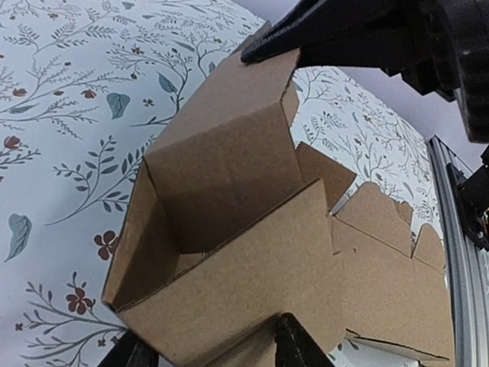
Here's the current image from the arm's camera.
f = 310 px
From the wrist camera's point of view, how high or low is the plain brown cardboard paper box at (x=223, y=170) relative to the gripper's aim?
up 1.7 inches

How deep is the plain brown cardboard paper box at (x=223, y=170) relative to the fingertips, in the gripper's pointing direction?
about 1.3 inches

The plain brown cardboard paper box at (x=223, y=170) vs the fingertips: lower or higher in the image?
higher

